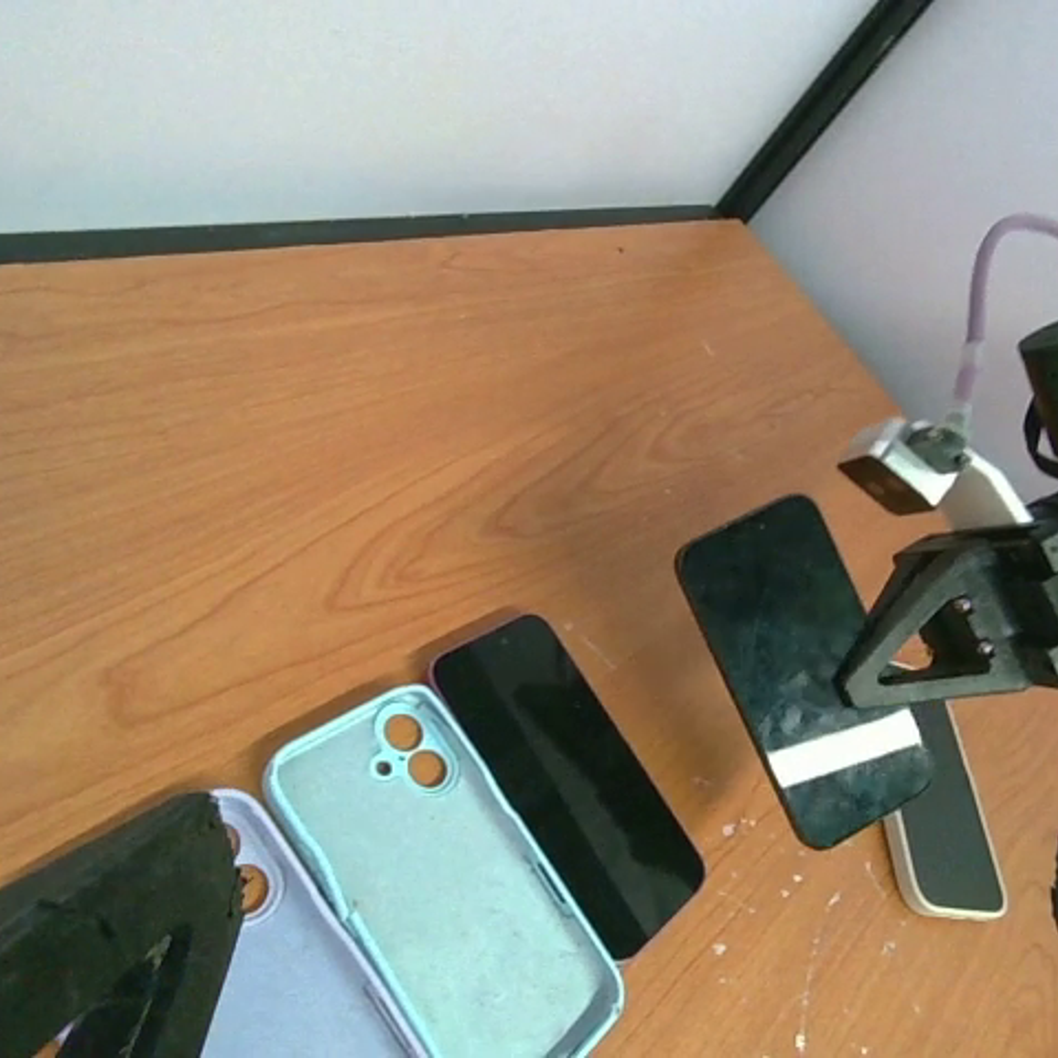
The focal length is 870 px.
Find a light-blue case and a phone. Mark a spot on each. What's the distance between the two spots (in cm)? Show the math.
Light-blue case: at (492, 964), depth ≈ 31.3 cm
Phone: at (516, 693), depth ≈ 37.8 cm
Gap across the image ≈ 8.7 cm
Depth gap = 37.8 − 31.3 = 6.5 cm
Distance = √(gap across the image² + depth gap²) = √(8.7² + 6.5²) = 10.9 cm
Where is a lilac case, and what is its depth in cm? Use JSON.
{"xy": [300, 992], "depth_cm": 27.3}
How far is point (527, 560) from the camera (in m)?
0.437
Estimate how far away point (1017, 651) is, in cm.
36.7
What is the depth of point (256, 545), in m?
0.357
